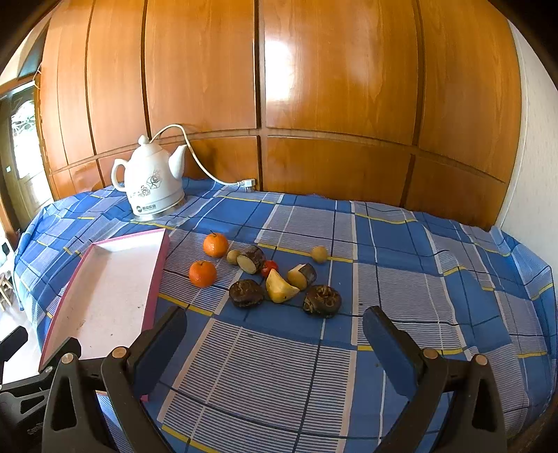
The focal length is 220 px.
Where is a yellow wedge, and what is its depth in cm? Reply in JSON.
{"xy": [279, 288], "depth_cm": 26.1}
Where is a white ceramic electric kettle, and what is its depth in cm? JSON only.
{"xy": [152, 185], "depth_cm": 41.4}
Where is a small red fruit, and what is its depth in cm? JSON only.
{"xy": [269, 267], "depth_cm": 30.3}
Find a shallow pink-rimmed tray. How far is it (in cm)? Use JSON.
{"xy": [156, 277], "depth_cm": 27.8}
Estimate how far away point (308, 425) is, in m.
0.146
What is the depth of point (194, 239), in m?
0.383
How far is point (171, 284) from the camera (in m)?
0.293
